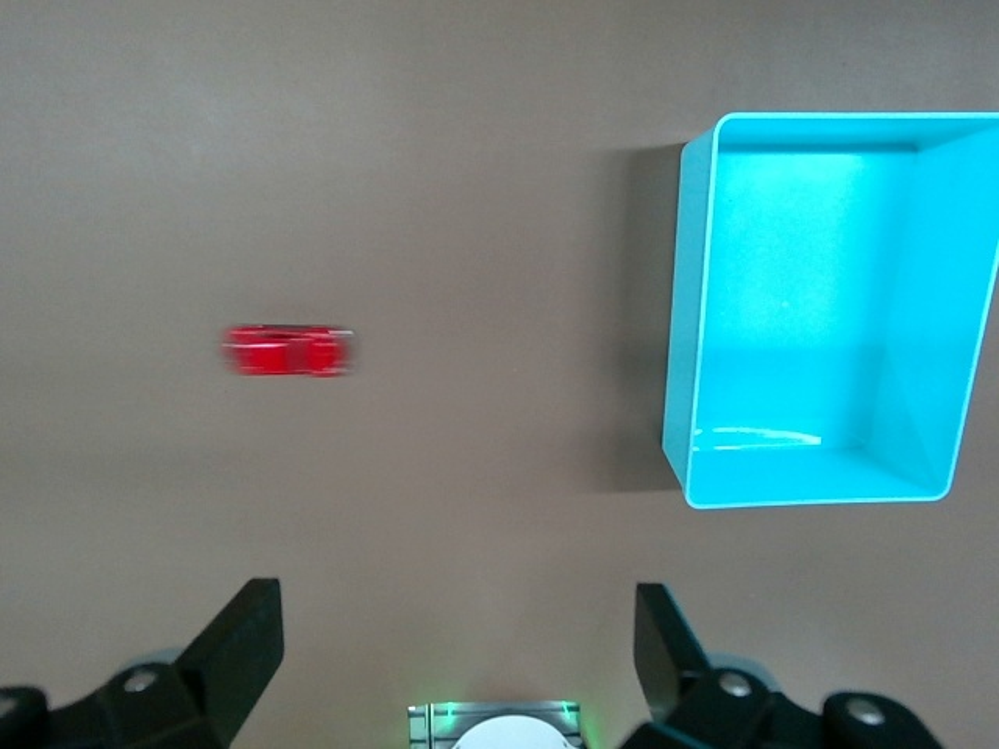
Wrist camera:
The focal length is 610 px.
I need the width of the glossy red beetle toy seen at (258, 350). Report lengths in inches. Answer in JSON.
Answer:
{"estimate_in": 1.7}
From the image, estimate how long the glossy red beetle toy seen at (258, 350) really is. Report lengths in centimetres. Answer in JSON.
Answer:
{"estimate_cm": 11.3}
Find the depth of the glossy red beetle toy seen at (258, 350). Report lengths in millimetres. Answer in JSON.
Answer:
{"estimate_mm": 537}
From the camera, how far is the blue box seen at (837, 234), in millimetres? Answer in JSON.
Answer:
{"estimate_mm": 538}
